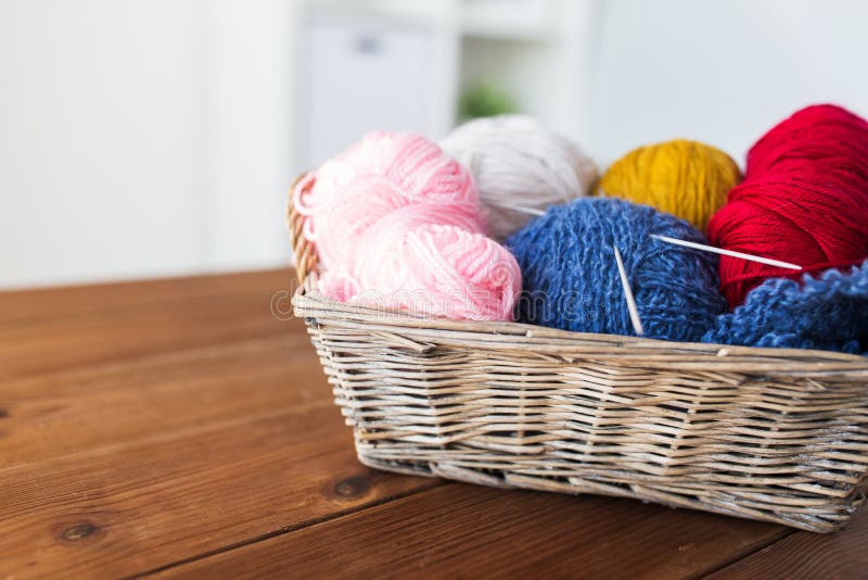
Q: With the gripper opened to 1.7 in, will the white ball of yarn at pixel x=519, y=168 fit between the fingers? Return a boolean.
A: false
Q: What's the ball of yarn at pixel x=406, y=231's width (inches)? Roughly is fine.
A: approximately 3 in
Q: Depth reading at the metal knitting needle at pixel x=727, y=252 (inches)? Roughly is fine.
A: approximately 22 in
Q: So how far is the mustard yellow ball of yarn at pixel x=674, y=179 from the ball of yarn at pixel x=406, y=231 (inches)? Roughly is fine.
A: approximately 7 in
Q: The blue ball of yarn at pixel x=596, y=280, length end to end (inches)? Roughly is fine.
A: approximately 4 in
